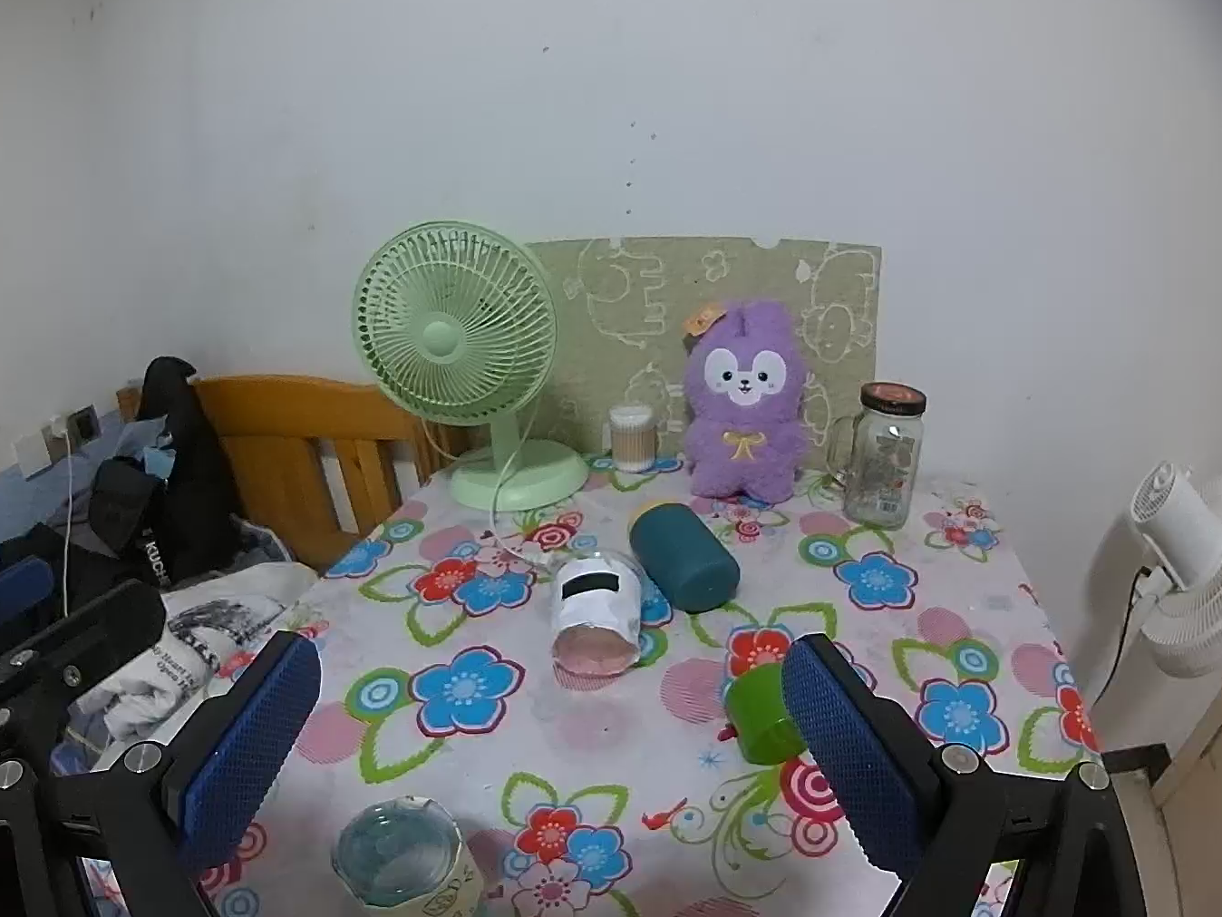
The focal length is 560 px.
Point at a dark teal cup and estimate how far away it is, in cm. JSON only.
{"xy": [686, 557], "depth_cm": 43.5}
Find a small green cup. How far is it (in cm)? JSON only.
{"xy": [763, 716], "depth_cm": 28.7}
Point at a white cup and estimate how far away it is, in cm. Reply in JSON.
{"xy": [596, 607], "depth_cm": 36.9}
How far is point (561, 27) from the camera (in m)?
0.514
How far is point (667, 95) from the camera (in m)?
0.523
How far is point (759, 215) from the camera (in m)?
0.554
